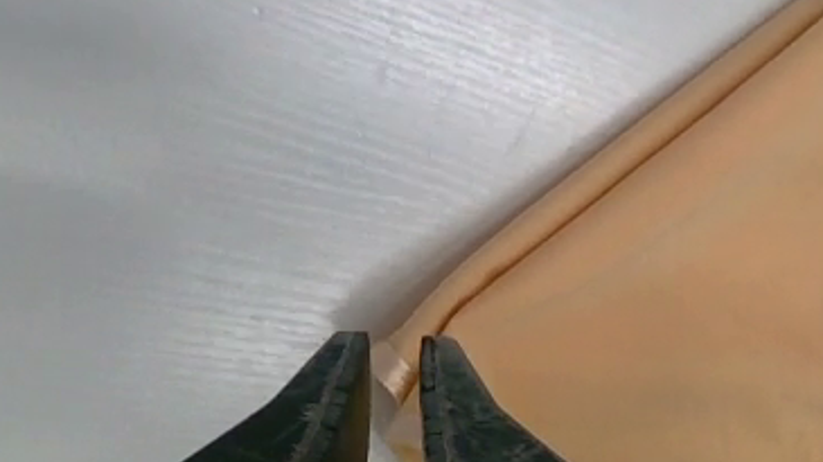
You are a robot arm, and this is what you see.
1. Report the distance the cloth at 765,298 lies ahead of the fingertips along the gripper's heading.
Looks like 10.0 centimetres.
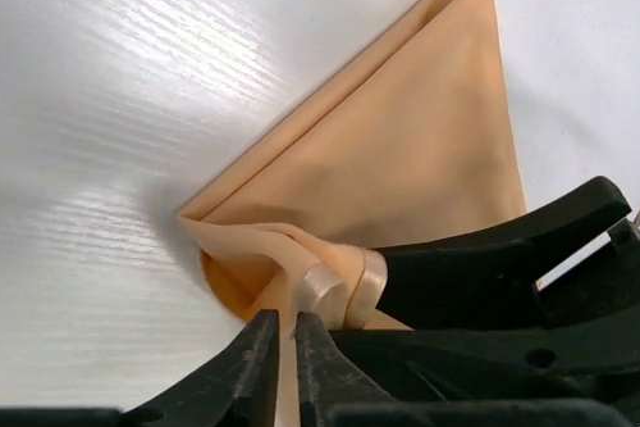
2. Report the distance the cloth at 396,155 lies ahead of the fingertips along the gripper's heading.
Looks like 11.3 centimetres.
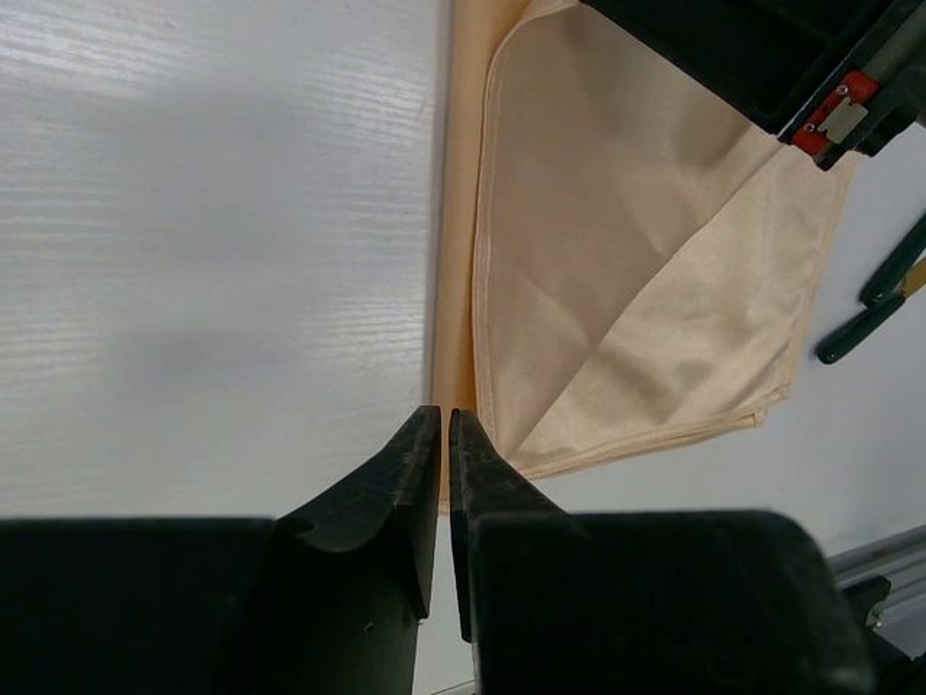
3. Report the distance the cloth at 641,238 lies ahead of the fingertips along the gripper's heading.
Looks like 12.7 centimetres.
